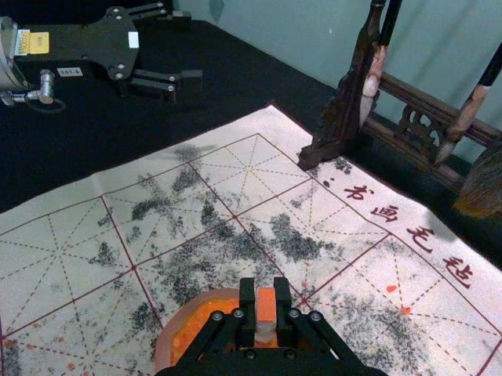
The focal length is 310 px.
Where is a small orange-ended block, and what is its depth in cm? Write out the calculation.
Pixel: (265, 307)
Opposite edges: (266, 287), (266, 322)
Apparent size = 322 - 287 = 35 px
True size ≈ 1.6 cm
Distance from the camera = focal length * true size / apparent size = 310 * 1.6 / 35 = 14.2 cm
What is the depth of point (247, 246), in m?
0.270
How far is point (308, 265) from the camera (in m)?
0.257
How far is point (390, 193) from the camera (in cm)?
30.7
